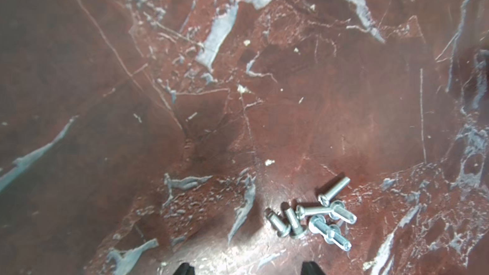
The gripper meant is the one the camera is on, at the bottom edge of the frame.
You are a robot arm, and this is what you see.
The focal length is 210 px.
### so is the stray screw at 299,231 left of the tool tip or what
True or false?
False.

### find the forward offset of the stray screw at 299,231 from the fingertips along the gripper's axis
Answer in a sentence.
In the pointing direction, the distance still to close between the jaws and the stray screw at 299,231 is 0.027 m.

